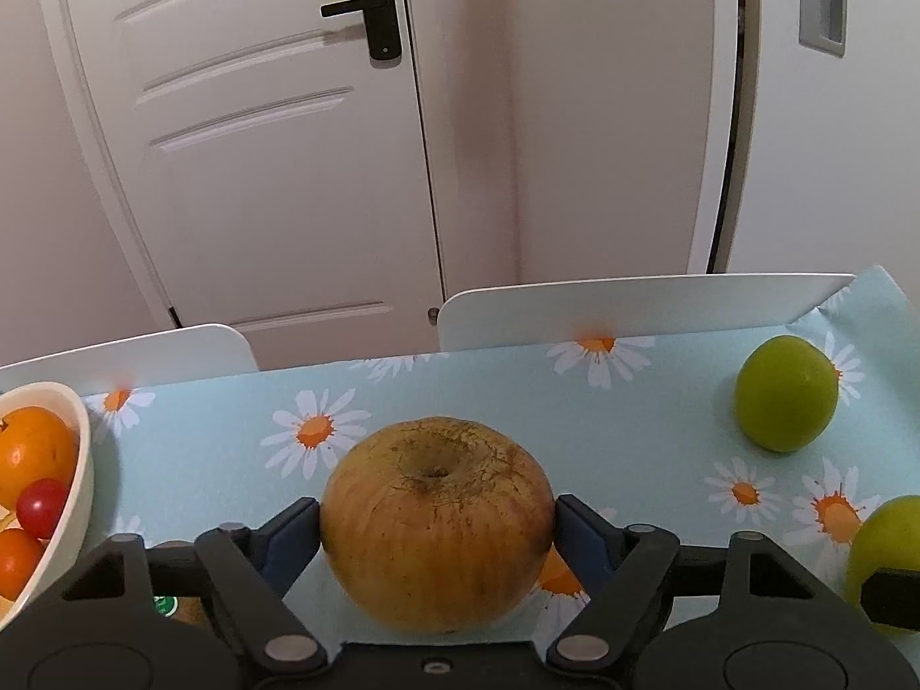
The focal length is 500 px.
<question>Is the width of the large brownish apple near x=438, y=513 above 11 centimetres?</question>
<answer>Nope.</answer>
